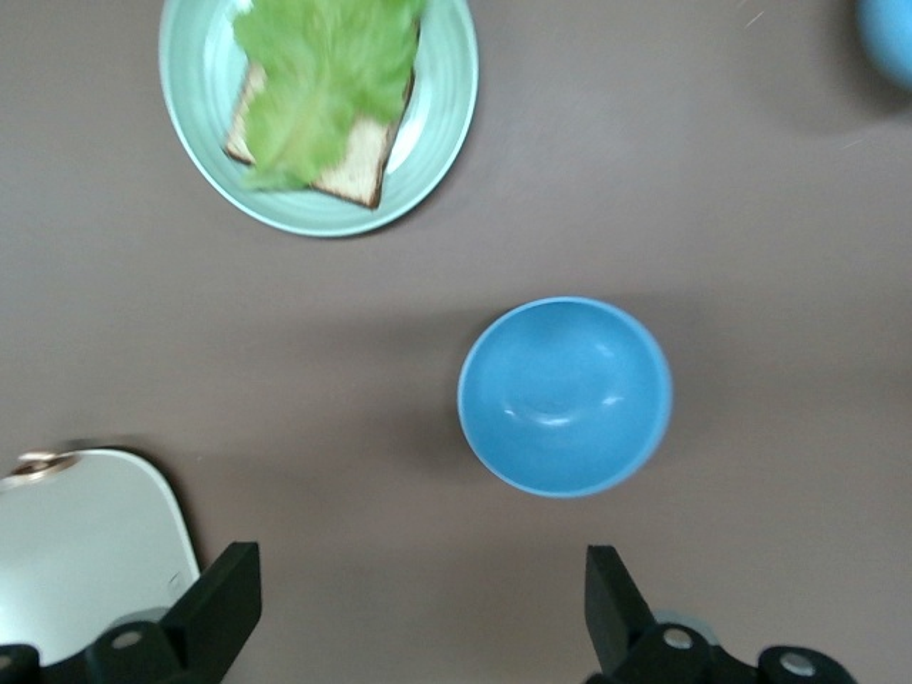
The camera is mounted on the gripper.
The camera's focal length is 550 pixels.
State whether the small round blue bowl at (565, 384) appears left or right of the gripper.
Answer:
Hmm, right.
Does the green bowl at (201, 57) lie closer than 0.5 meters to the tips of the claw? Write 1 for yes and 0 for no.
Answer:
1
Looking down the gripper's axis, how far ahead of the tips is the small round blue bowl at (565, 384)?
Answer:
Estimated 9 inches.
